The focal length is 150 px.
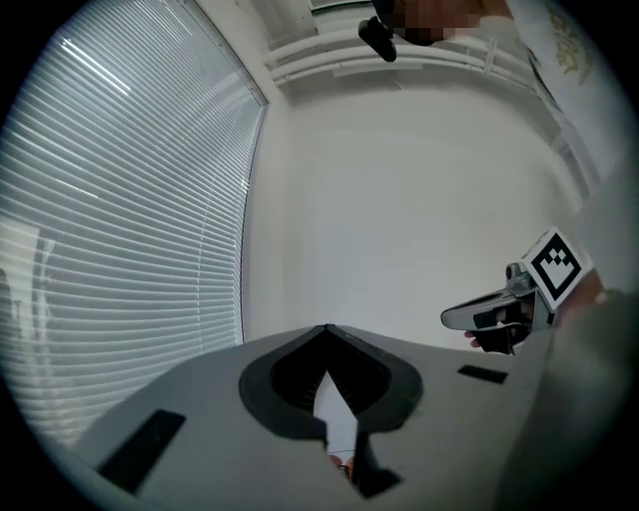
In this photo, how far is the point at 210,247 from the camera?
42.8 cm

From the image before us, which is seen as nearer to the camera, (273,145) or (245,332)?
(245,332)

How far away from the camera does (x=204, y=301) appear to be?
38.3cm

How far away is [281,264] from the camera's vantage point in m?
0.775

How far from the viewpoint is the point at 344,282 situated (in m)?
0.685

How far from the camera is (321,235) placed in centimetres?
75.8

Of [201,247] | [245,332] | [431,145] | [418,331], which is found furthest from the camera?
[431,145]

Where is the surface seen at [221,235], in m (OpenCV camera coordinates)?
(-0.349, -0.068, 0.474)

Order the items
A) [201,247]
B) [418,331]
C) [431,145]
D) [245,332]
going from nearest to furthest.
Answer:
[201,247] < [245,332] < [418,331] < [431,145]

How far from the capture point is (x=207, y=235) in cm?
41.9

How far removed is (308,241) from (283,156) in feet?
2.173

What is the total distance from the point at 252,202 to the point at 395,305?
77.7 centimetres

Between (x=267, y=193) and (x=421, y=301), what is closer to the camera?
(x=421, y=301)

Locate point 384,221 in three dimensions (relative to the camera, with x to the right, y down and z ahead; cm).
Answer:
(30.9, -16.0, 68.1)

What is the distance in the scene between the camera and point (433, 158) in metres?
0.650

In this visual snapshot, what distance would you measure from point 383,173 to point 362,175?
0.376 feet

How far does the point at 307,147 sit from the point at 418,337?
1274 mm

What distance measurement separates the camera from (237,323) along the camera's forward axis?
18.81 inches

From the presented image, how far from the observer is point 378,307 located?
622 millimetres

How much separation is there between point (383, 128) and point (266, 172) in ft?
2.634

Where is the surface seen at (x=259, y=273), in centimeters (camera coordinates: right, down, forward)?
(-25.7, 8.3, 60.3)

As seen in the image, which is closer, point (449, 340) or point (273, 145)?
point (449, 340)

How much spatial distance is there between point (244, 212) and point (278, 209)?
0.261 metres
